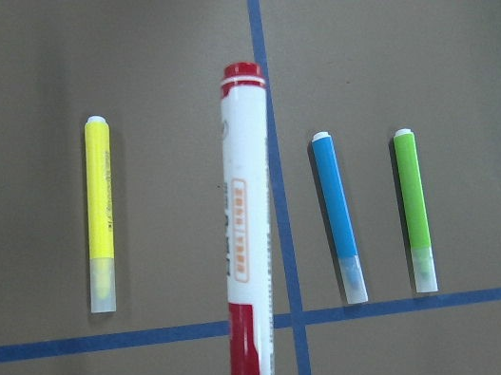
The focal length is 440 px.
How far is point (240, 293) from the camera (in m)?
0.14
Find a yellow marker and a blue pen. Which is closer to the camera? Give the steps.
Yellow marker: at (95, 128), depth ~ 29.5 cm
Blue pen: at (323, 149), depth ~ 33.5 cm
Compare the depths: 29.5 < 33.5
Closer: yellow marker
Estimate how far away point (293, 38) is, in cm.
36.0
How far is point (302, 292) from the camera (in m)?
0.33
